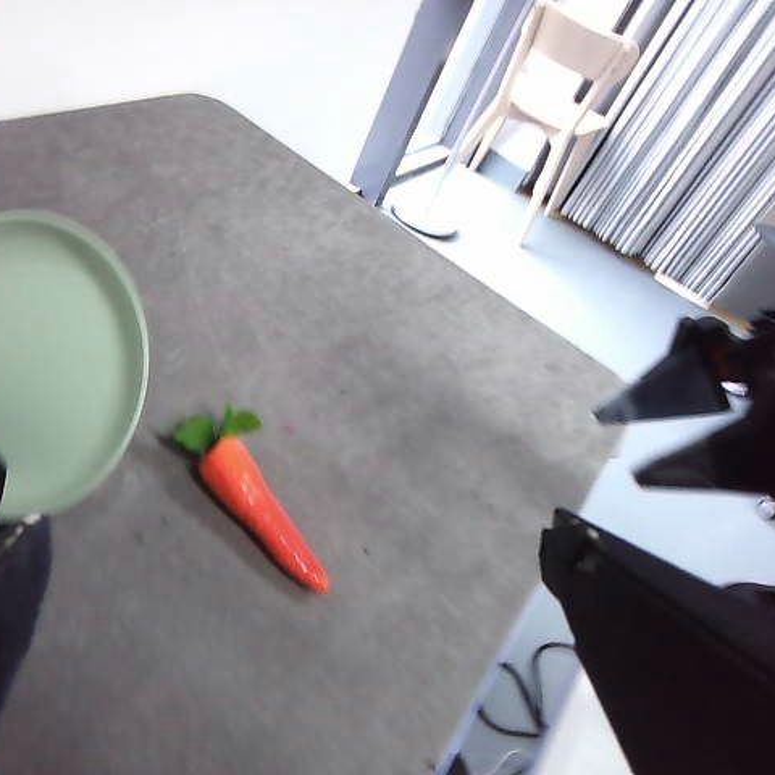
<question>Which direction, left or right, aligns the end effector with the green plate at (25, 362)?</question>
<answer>left</answer>
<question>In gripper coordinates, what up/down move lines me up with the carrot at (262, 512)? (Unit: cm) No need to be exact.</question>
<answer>down 21 centimeters</answer>
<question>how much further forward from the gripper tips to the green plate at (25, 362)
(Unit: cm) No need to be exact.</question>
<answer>38 centimeters</answer>
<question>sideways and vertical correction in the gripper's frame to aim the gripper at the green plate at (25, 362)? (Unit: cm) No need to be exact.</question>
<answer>left 19 centimeters, then down 9 centimeters</answer>
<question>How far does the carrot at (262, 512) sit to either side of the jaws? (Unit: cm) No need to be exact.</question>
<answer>left 3 centimeters</answer>
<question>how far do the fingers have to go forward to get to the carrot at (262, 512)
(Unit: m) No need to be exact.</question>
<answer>0.37 meters</answer>
